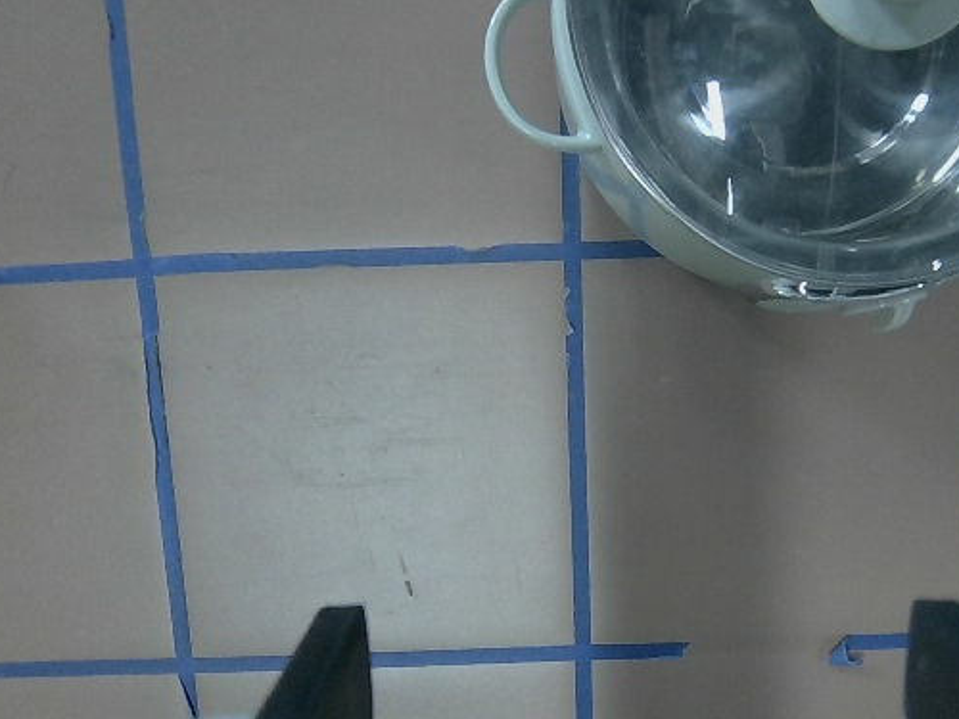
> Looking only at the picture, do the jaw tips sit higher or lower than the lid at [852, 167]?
In the picture, the jaw tips appear lower than the lid at [852, 167].
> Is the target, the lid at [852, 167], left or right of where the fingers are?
For the lid at [852, 167], it's right.
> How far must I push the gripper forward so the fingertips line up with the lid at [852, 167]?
0.310m.
